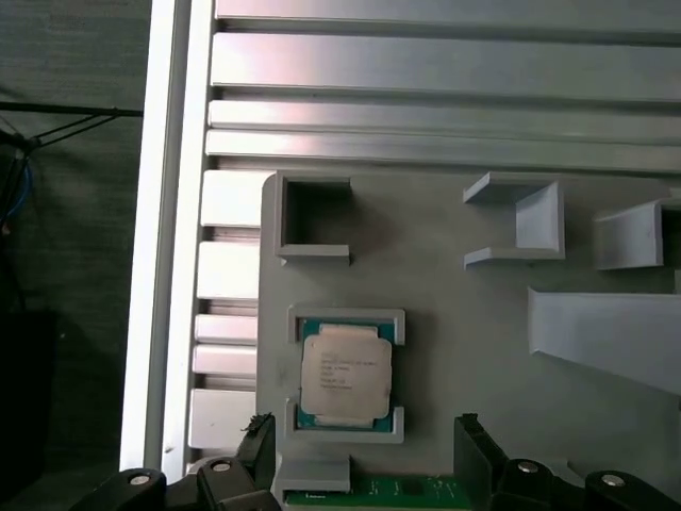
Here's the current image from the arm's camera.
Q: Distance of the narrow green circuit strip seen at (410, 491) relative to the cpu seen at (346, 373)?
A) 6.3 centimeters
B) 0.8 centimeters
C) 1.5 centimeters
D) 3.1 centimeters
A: A
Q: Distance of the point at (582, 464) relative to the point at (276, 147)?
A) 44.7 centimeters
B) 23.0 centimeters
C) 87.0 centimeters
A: B
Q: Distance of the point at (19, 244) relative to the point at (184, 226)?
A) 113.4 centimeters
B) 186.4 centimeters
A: A
